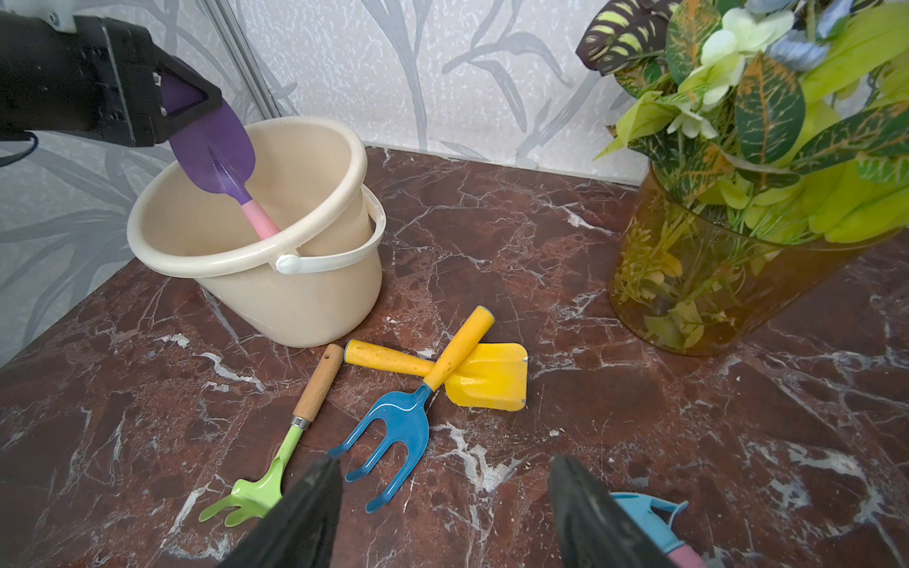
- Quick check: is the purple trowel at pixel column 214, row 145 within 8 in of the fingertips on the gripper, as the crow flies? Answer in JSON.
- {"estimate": false}
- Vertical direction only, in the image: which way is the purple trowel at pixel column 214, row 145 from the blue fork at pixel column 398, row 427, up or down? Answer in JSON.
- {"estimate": "up"}
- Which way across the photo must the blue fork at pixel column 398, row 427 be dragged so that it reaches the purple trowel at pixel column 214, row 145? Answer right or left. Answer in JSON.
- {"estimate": "left"}
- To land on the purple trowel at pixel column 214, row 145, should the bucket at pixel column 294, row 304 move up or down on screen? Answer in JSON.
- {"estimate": "up"}
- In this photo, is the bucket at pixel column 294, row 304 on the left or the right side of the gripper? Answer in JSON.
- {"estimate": "left"}
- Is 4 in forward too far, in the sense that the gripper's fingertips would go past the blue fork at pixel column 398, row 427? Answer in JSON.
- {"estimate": false}
